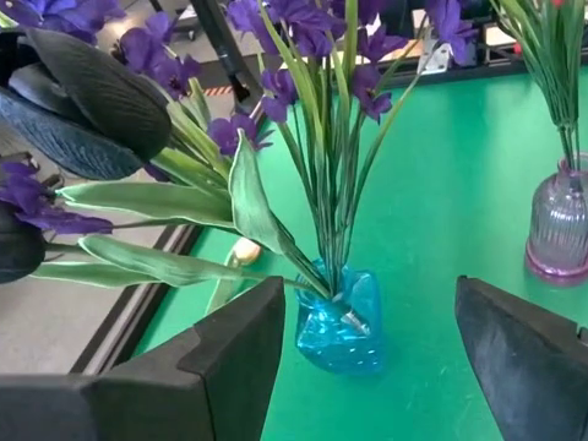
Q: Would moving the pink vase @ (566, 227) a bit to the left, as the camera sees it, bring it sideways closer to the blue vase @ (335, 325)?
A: Yes
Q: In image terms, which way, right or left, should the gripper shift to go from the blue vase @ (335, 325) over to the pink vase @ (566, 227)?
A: Right
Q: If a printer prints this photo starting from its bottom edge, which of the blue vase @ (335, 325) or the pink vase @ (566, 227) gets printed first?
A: The blue vase
